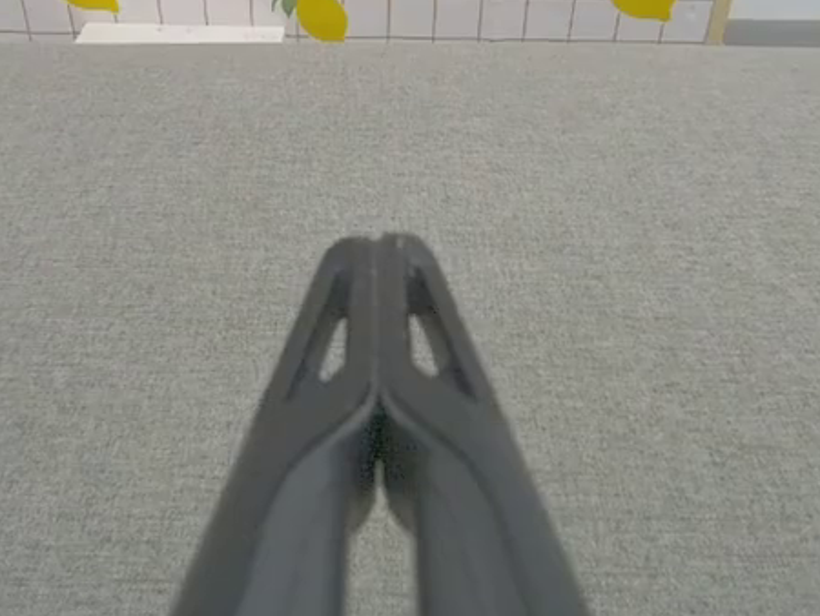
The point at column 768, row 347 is 0.0 centimetres above the table.
